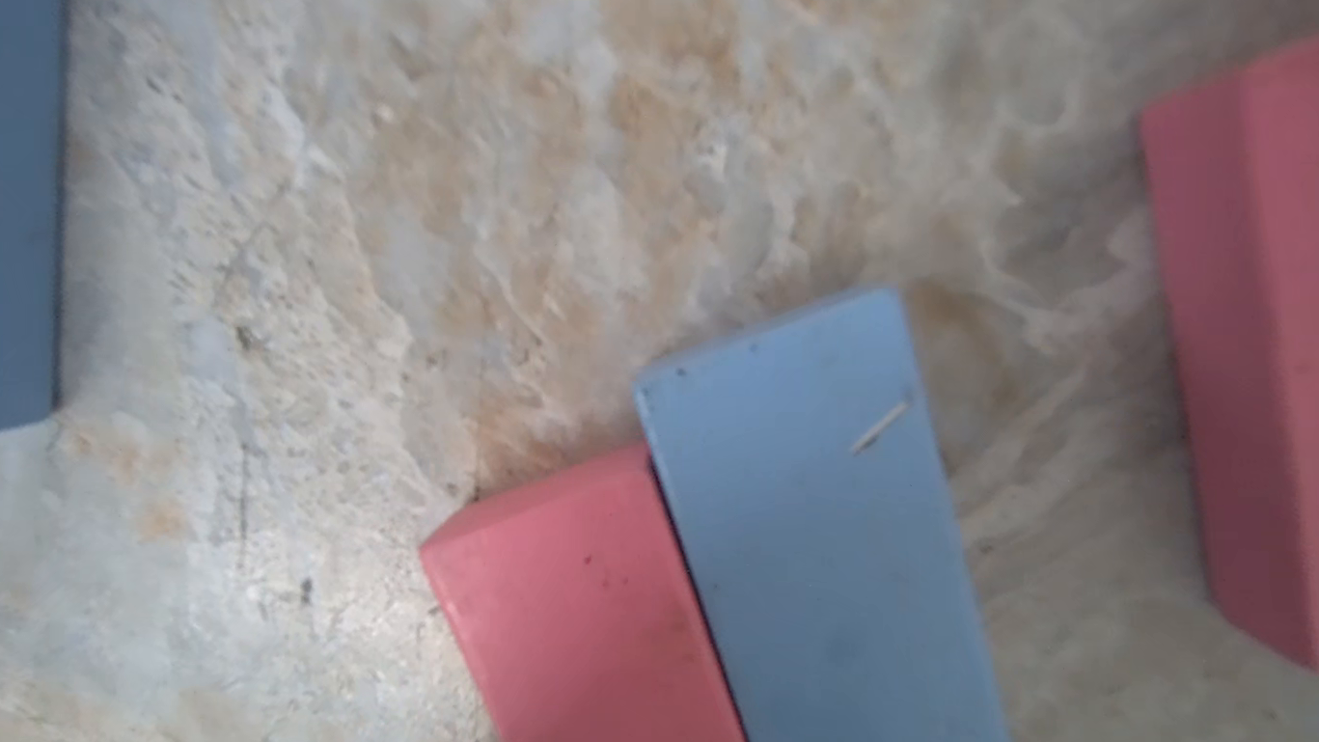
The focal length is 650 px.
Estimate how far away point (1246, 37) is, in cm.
7.0
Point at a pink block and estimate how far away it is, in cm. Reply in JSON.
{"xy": [557, 574], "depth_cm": 7.5}
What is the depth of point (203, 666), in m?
0.10
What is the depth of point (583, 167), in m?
0.08
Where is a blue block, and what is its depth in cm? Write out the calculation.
Location: (788, 429)
Endpoints: (705, 615), (962, 545)
Span in the image = sqrt((962 - 705)**2 + (615 - 545)**2) = 266 px
True span ~ 2.9 cm
Distance from the camera = focal length * true span / span in the image = 650 * 2.9 / 266 = 7.1 cm
